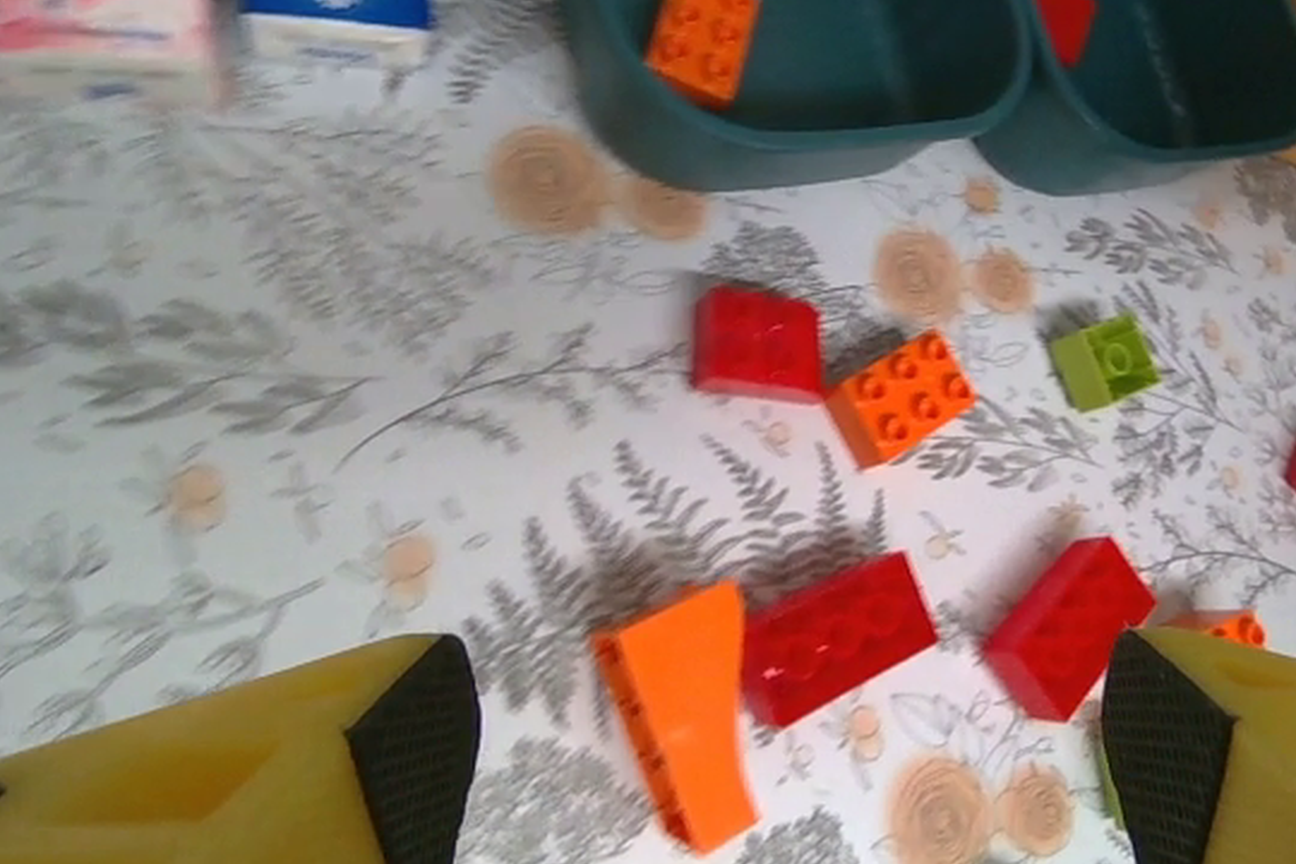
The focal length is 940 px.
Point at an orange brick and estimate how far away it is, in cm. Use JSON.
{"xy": [706, 18], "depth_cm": 33.3}
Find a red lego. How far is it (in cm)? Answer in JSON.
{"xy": [1047, 654], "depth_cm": 32.0}
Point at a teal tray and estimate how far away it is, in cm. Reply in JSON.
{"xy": [894, 37], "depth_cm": 38.7}
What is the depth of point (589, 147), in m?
0.325
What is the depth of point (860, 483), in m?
0.334
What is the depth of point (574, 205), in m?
0.317
